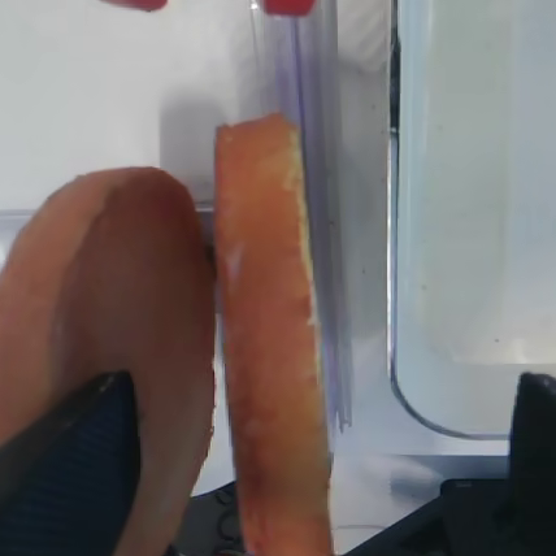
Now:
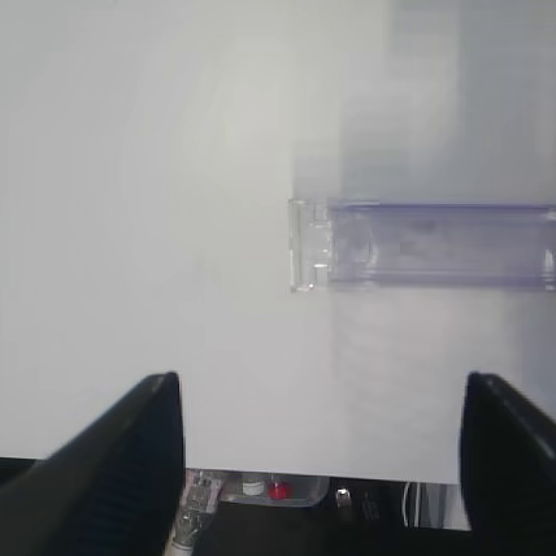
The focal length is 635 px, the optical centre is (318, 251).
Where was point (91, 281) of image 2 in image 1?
out of view
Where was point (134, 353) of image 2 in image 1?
out of view
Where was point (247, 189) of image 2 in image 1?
out of view
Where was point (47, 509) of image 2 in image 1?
on the gripper
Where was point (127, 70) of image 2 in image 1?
out of view
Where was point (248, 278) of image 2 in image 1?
out of view
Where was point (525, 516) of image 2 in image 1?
on the gripper
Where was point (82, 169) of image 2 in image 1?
out of view
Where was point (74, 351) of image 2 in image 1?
out of view
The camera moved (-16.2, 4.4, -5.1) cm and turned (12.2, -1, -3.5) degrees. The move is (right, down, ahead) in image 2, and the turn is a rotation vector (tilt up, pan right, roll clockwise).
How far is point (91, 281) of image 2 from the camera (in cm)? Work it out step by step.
Same point in image 1: out of view, so can't triangulate
Depth ≈ 27.5 cm
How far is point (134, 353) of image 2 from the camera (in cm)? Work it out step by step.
Same point in image 1: out of view, so can't triangulate
Depth ≈ 28.3 cm
